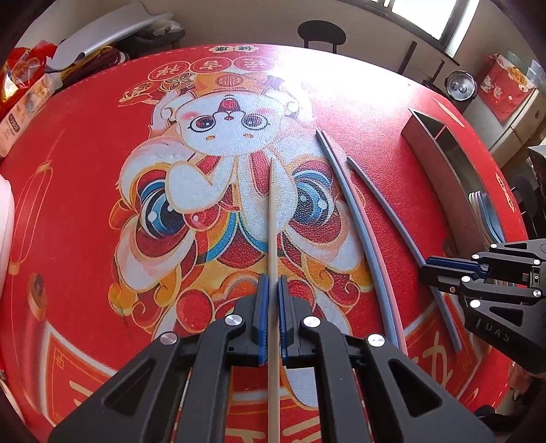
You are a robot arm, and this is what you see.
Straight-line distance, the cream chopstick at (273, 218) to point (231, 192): 3.8 cm.
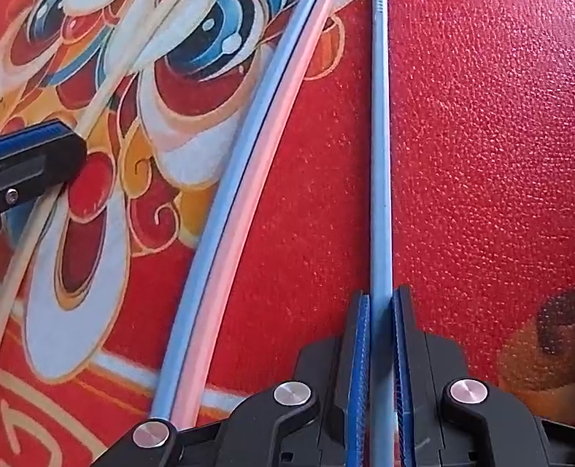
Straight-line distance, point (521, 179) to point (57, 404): 18.7 cm.
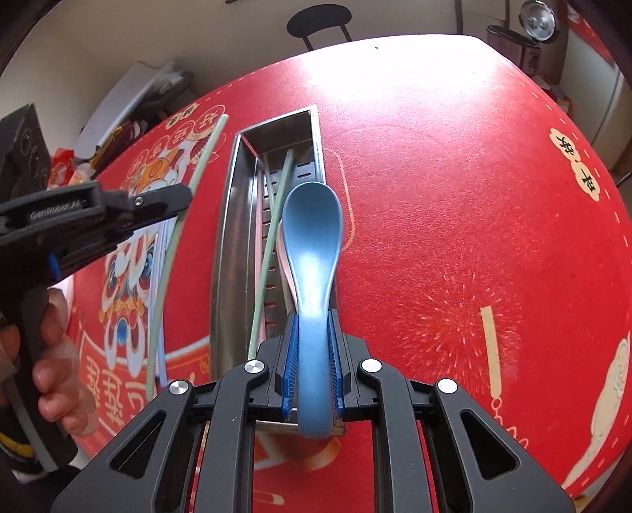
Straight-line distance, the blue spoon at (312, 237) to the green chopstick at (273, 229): 9.0 cm.
